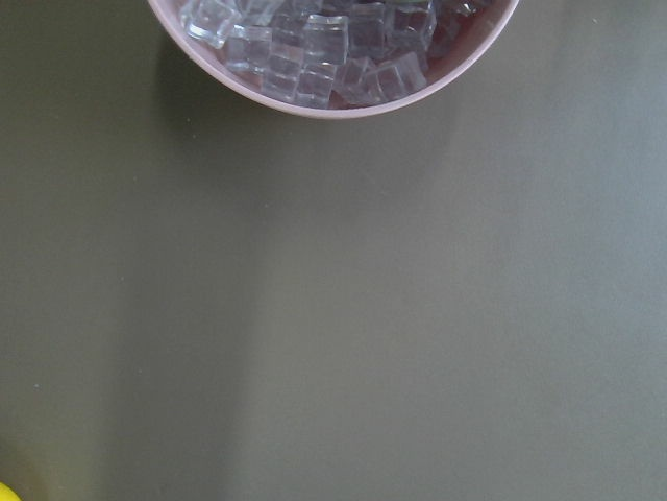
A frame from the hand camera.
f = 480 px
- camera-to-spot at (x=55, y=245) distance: 32.5 centimetres
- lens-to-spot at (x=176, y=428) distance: 33.3 centimetres
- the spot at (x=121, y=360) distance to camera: 33.0 centimetres
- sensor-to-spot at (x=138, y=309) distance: 32.9 centimetres
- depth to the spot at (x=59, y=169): 32.3 centimetres
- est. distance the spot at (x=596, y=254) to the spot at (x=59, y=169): 37.2 centimetres
